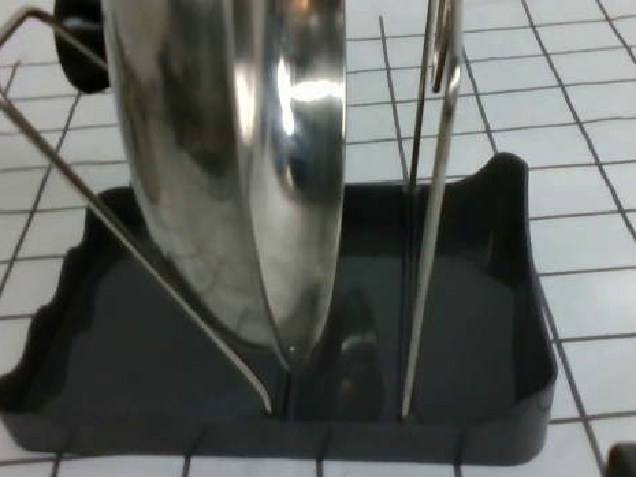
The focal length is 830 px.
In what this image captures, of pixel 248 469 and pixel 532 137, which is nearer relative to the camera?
pixel 248 469

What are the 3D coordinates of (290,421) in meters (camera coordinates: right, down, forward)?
(-0.010, 0.067, 0.300)

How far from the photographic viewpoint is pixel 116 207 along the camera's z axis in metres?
0.40

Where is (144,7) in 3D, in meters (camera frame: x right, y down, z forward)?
(-0.036, -0.048, 0.177)

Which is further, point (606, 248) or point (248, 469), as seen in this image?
point (606, 248)

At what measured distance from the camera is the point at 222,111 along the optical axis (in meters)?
0.18

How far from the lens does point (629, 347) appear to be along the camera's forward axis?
339 mm

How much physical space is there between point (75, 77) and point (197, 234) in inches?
3.88

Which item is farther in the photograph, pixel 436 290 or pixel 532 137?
pixel 532 137

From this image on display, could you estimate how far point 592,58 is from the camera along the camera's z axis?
518mm

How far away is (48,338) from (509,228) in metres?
0.21

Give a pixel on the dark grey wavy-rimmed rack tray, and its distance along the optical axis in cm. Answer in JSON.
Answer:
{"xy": [499, 346], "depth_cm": 33.8}

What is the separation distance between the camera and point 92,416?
0.33 m

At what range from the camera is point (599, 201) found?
1.354 feet

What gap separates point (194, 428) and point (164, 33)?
168 mm

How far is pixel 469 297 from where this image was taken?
0.36 m

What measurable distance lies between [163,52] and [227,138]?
0.02 meters

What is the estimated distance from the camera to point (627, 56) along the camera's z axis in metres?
0.52
